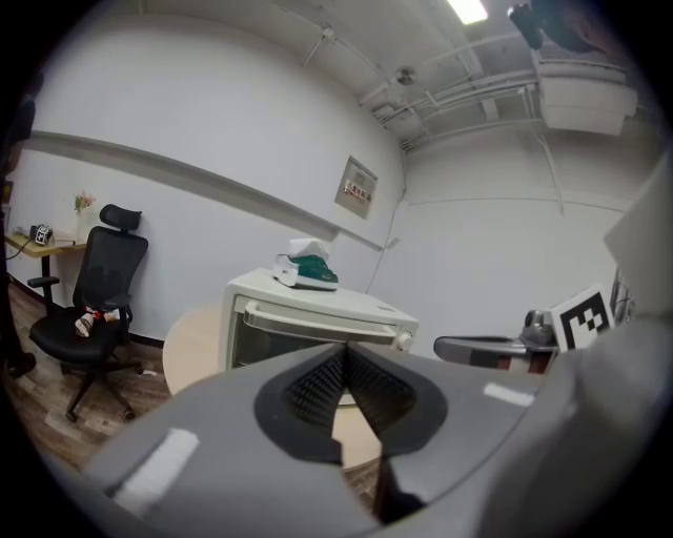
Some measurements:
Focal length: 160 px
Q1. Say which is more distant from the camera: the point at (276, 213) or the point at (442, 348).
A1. point at (276, 213)

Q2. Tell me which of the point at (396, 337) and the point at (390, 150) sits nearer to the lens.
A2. point at (396, 337)

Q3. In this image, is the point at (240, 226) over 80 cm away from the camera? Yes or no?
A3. Yes

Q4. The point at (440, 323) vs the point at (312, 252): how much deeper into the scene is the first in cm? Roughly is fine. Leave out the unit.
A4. 83

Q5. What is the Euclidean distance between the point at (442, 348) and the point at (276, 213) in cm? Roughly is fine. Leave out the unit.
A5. 138

